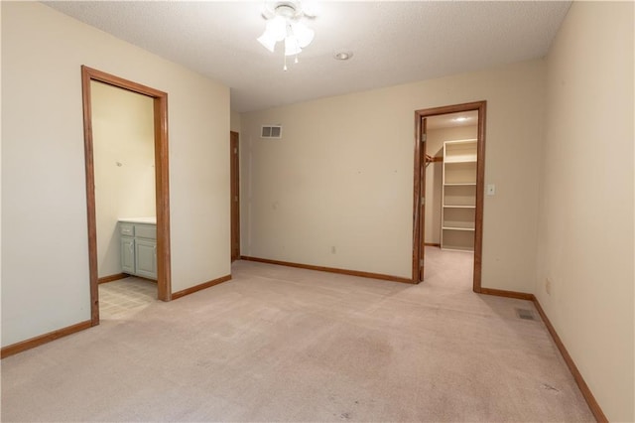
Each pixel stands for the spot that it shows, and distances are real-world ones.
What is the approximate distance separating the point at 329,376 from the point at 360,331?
0.68 m

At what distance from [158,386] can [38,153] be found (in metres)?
1.81

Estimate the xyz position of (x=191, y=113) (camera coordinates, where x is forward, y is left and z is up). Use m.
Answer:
(3.37, 1.36, 1.06)

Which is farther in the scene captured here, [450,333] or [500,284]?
[500,284]

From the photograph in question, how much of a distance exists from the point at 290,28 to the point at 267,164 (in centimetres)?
275

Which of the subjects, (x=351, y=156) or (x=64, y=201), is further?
(x=351, y=156)

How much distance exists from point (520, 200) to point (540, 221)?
12.0 inches

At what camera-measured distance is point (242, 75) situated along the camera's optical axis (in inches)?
138

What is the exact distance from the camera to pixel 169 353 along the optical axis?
2.08 metres

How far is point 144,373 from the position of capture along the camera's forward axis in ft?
6.07

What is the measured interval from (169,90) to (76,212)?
1455 mm

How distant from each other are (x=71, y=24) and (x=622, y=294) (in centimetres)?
376

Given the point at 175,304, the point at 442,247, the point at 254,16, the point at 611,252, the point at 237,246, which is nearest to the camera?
the point at 611,252

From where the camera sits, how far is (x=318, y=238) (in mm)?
4531

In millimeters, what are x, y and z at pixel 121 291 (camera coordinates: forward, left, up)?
(3482, 2194, -894)

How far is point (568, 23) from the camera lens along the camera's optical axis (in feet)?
7.37

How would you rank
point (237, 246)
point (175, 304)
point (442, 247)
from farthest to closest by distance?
1. point (442, 247)
2. point (237, 246)
3. point (175, 304)

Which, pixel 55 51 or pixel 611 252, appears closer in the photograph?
pixel 611 252

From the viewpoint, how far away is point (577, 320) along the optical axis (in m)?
1.84

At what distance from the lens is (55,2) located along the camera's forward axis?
2.17 metres

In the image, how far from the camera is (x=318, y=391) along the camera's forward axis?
169 cm

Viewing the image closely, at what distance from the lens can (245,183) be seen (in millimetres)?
5191

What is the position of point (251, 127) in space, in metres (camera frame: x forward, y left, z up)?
(5.06, 1.07, 1.36)
